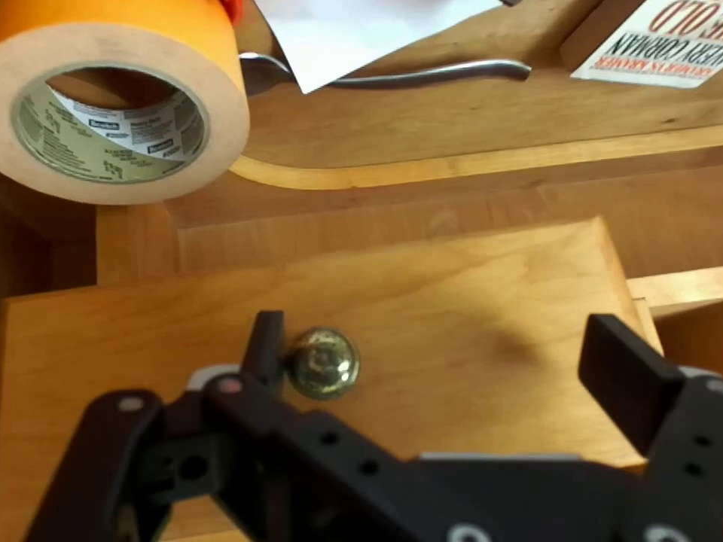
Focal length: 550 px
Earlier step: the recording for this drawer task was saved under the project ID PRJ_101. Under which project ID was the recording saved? The recording was saved under the project ID PRJ_101.
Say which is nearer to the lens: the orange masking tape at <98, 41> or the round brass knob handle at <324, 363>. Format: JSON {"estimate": "round brass knob handle"}
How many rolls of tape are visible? One
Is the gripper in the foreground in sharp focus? No, the dark gripper in the foreground looks somewhat blurry.
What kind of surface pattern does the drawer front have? It has a light, natural wood grain.
